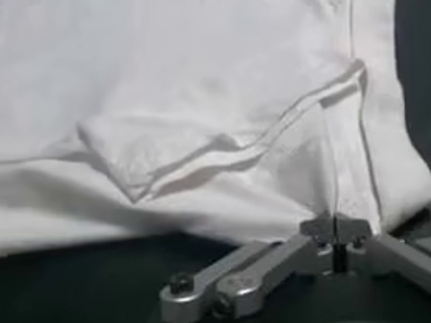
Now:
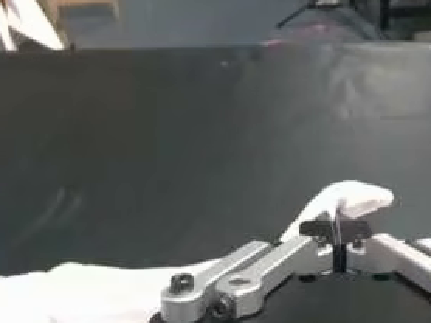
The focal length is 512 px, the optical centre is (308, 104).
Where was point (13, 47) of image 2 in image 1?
out of view
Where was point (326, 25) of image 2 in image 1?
out of view
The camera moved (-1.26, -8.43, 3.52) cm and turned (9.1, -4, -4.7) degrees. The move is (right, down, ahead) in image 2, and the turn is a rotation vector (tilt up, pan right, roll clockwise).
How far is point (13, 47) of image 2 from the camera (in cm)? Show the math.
In image 1: out of view, so can't triangulate
Depth by eye ≈ 122.6 cm
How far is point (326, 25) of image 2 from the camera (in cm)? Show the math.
In image 1: out of view, so can't triangulate
Depth by eye ≈ 243.8 cm
